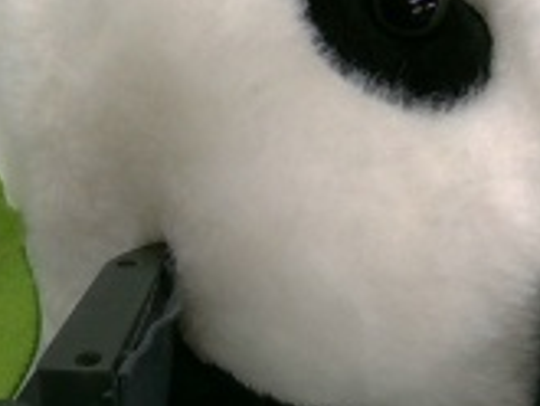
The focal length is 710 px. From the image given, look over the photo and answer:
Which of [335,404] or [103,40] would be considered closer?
[335,404]

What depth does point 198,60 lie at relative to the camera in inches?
4.39

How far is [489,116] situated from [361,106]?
20 millimetres

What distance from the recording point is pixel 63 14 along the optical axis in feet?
0.340

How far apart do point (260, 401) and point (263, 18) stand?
0.188 feet

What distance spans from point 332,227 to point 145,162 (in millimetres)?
30

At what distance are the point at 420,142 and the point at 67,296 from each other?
60 mm

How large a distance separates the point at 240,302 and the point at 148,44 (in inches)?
1.76

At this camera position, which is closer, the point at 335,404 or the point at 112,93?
the point at 335,404

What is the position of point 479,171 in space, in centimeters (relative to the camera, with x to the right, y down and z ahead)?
(3.1, -0.4, 10.3)

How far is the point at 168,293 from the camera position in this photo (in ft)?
0.308

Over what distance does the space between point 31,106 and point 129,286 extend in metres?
0.033

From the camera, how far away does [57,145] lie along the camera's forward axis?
4.04 inches

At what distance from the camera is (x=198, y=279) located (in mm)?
96

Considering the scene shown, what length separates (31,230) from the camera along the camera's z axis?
11.5cm

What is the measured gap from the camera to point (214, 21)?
4.38 inches

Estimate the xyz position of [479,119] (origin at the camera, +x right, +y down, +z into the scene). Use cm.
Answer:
(3.3, -1.3, 11.1)

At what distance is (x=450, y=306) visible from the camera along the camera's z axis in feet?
0.298

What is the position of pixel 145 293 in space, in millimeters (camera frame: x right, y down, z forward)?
(-15, 11, 87)

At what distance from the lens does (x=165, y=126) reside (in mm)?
115

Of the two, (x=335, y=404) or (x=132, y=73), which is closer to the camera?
(x=335, y=404)
